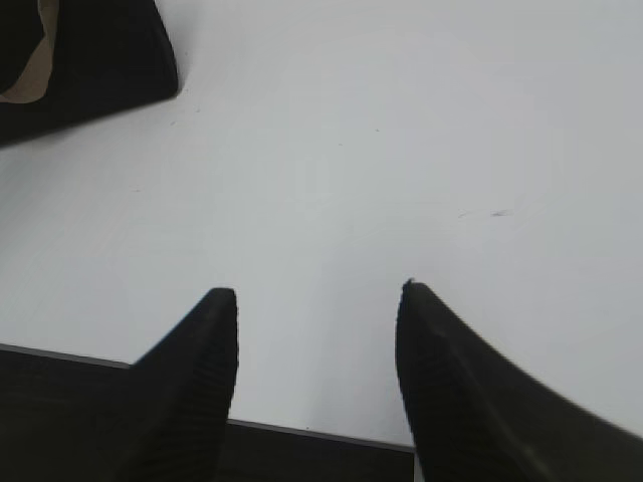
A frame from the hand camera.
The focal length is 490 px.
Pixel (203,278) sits 367 millimetres from the camera.
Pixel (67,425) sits 66 millimetres from the camera.
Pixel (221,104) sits 459 millimetres from the camera.
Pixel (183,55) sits 494 millimetres from the camera.
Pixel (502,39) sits 503 millimetres from the camera.
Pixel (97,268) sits 372 millimetres from the camera.
